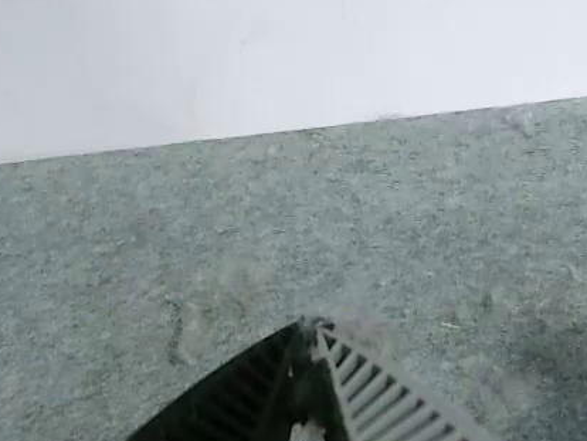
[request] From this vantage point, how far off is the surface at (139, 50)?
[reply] 448 millimetres
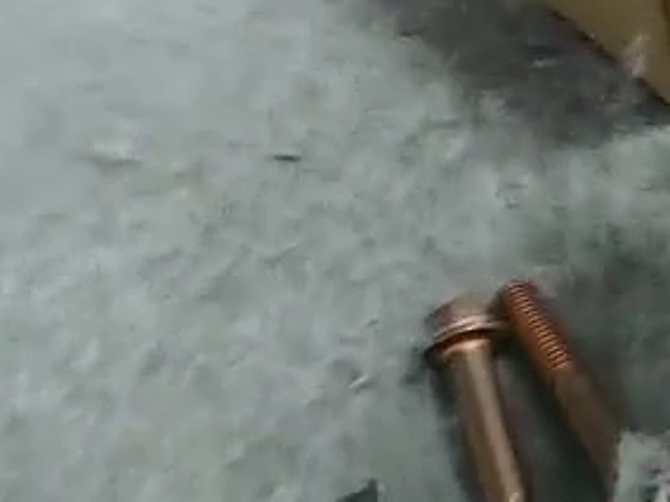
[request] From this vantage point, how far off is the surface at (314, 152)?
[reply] 286 millimetres
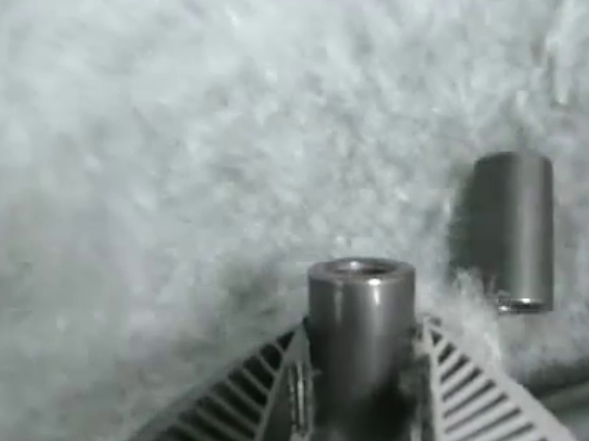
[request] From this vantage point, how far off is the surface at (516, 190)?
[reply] 152 millimetres
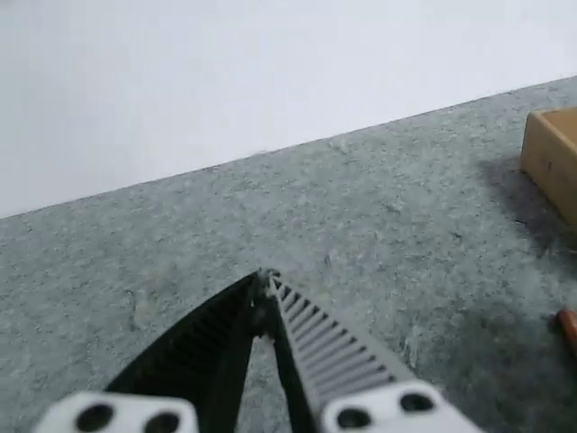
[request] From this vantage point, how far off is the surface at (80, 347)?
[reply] 283 millimetres
